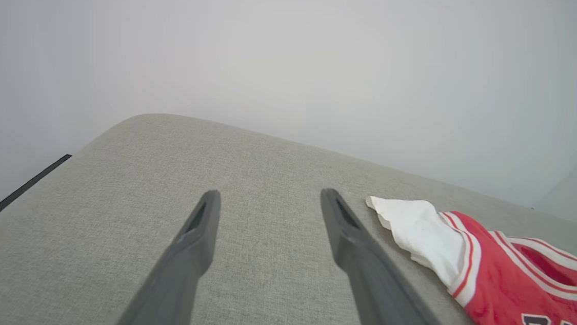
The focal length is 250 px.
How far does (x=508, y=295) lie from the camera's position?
0.846 feet

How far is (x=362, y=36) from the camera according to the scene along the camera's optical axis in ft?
1.645

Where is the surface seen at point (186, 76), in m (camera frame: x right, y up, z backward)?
(-0.235, 0.198, -0.566)

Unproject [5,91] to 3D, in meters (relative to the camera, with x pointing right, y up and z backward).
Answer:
(-0.637, 0.161, -0.497)

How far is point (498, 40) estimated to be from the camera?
0.491 meters

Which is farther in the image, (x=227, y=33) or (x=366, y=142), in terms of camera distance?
(x=366, y=142)

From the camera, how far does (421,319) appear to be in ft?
0.182

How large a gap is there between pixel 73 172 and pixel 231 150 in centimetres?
19.9

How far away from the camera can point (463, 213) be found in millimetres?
377

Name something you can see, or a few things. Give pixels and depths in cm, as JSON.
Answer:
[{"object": "shirt", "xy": [524, 289], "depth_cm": 26.3}]

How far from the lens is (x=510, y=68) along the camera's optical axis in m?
0.520

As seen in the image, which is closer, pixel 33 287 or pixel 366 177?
pixel 33 287

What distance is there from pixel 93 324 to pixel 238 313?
106 mm

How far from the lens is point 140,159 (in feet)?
1.053

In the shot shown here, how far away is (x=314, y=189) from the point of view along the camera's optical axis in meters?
0.343

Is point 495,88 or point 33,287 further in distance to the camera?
point 495,88

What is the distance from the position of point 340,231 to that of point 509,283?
0.984 feet

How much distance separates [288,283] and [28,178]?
32.59 inches
